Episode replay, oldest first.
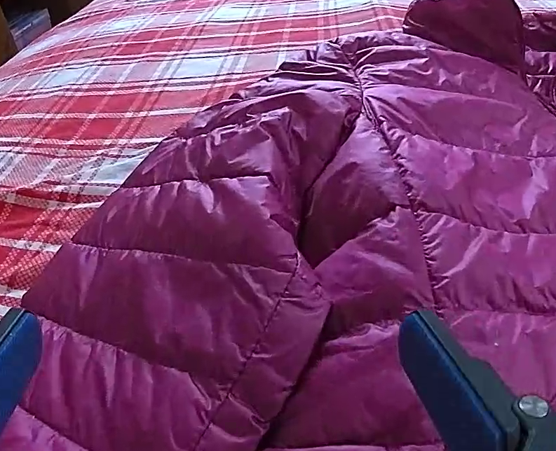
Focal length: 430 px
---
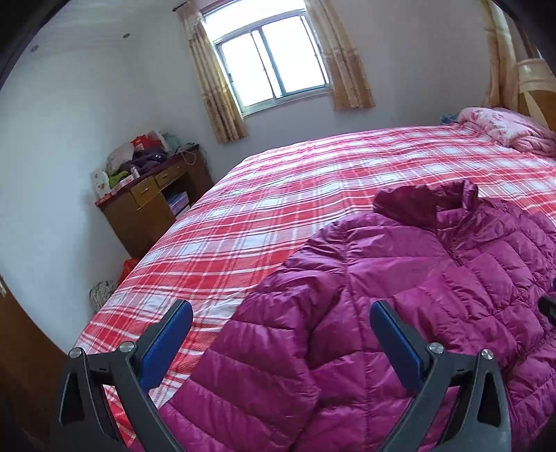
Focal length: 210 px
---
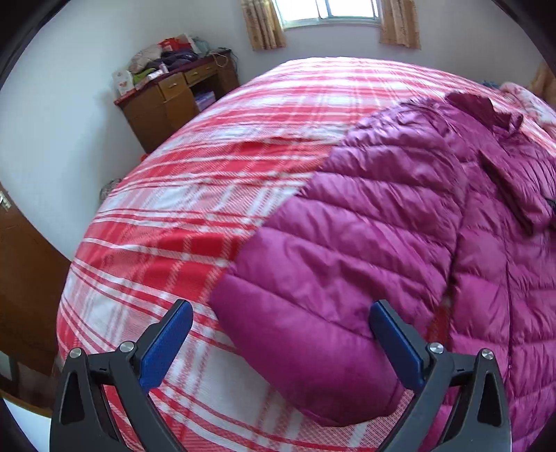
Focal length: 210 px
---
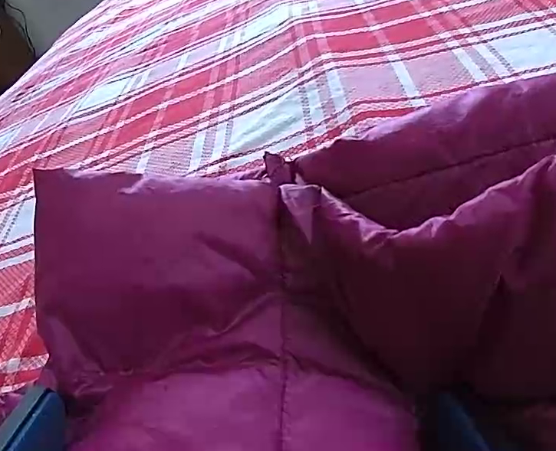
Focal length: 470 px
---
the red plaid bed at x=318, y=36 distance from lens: 31.3 cm
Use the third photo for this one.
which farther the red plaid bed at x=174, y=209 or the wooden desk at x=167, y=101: the wooden desk
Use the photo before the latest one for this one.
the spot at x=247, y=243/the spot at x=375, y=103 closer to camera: the spot at x=247, y=243
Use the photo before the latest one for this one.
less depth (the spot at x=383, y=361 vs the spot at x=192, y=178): the spot at x=383, y=361
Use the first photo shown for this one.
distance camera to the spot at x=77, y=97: 40.3 cm
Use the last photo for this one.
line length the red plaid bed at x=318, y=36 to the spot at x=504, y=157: 24.9 cm
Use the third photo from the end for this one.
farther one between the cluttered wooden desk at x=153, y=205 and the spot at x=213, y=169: the spot at x=213, y=169
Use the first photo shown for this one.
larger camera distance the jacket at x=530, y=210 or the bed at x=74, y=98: the bed
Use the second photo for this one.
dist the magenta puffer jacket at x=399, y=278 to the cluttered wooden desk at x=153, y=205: 184.9 cm
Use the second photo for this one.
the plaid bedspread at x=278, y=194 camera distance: 59.6 cm
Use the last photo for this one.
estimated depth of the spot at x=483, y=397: 9.0 cm
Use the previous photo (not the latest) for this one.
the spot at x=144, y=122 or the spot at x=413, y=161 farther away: the spot at x=144, y=122
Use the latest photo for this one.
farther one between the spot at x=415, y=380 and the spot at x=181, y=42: the spot at x=181, y=42
